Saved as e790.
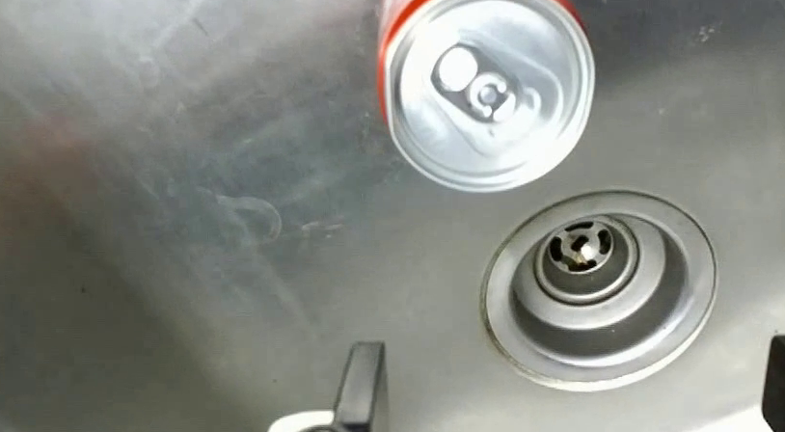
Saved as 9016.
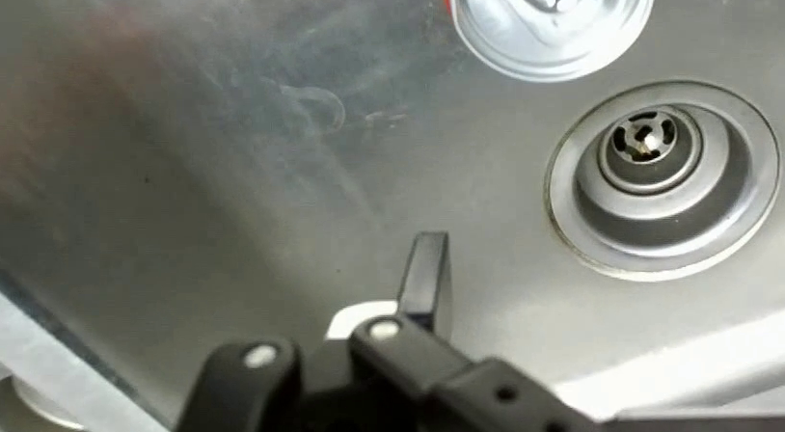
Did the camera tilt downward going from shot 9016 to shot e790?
no
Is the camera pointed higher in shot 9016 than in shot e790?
no
